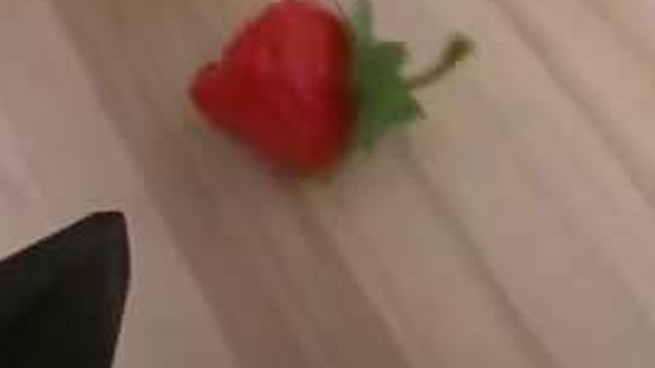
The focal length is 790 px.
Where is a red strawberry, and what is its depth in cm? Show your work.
Position in the image: (308, 88)
Edge pixels: (269, 10), (388, 129)
Size in the image = √((388 - 269)² + (129 - 10)²) = 168 px
True size ≈ 3.2 cm
Distance = focal length × true size / size in the image = 790 × 3.2 / 168 = 15.0 cm
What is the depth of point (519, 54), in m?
0.18
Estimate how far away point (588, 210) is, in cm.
16.3
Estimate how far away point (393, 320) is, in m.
0.15
